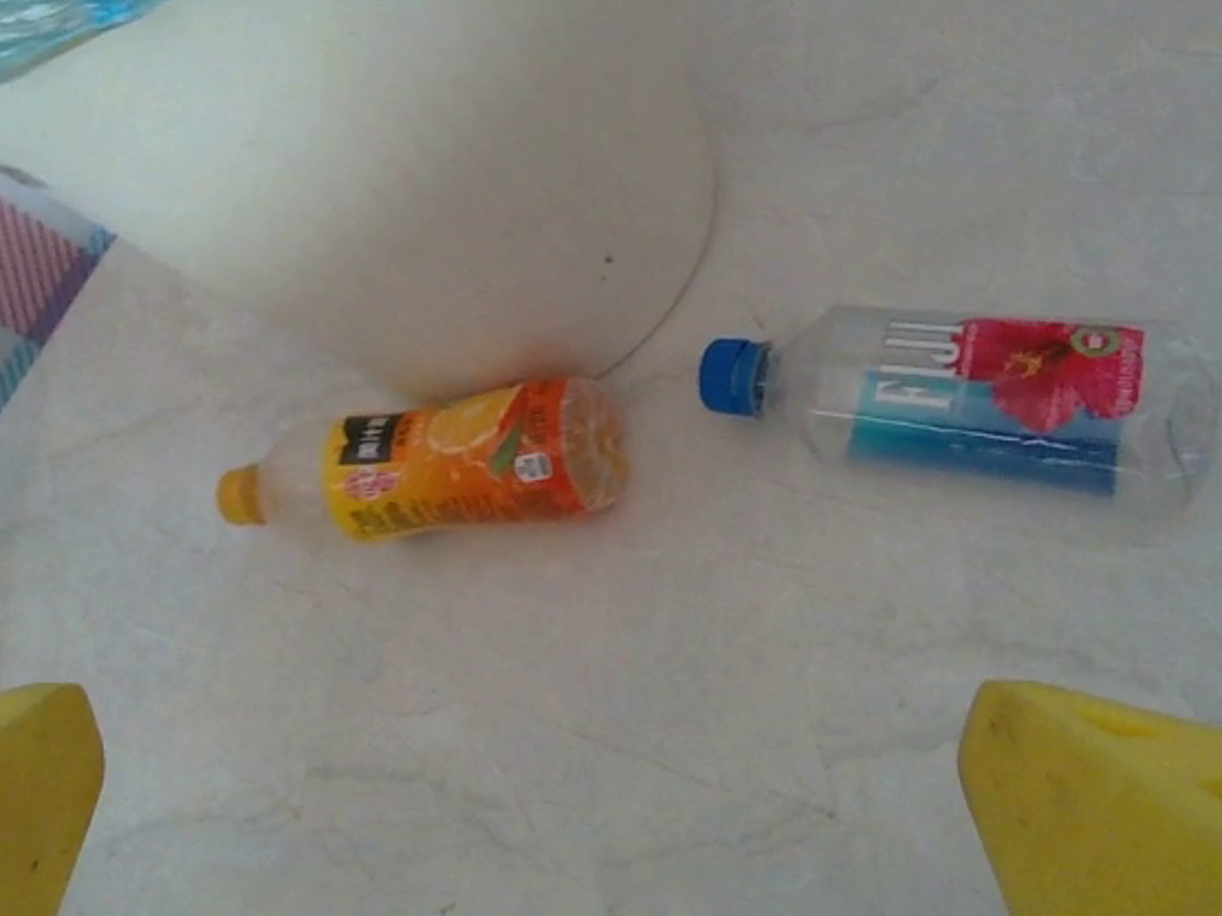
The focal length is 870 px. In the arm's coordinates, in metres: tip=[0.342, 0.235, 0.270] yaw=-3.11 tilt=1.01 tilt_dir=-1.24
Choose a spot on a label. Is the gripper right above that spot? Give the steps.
Label: pixel (1013, 399)
Going straight down, the gripper lands at: (843, 819)
Gap right in the picture ≈ 0.080 m
Gap up in the picture ≈ 0.116 m
Picture right, in the arm's axes = (cos(yaw), sin(yaw)) = (cos(-3.11), sin(-3.11)) = (-1.000, -0.032)
Picture up, in the arm's axes = (-sin(yaw), cos(yaw)) = (0.032, -1.000)
Move = gap right · picture right + gap up · picture up = 0.080 · (-1.000, -0.032) + 0.116 · (0.032, -1.000) = (-0.076, -0.119) m
New position = tip + move = (0.342, 0.235) + (-0.076, -0.119) = (0.266, 0.116) m
Length of the move = √((-0.076)² + (-0.119)²) = 0.141 m
Lined up (within 0.02 m)? 0.141 ≥ 0.02, so no
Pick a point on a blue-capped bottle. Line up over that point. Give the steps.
Blue-capped bottle: pixel (1086, 406)
Going straight down, the gripper lands at: (843, 819)
Gap right in the picture ≈ 0.097 m
Gap up in the picture ≈ 0.109 m
Picture right, in the arm's axes = (cos(yaw), sin(yaw)) = (cos(-3.11), sin(-3.11)) = (-1.000, -0.032)
Picture up, in the arm's axes = (-sin(yaw), cos(yaw)) = (0.032, -1.000)
Move = gap right · picture right + gap up · picture up = 0.097 · (-1.000, -0.032) + 0.109 · (0.032, -1.000) = (-0.094, -0.112) m
New position = tip + move = (0.342, 0.235) + (-0.094, -0.112) = (0.248, 0.123) m
Length of the move = √((-0.094)² + (-0.112)²) = 0.146 m
Lined up already (within 0.02 m)? 0.146 ≥ 0.02, so no
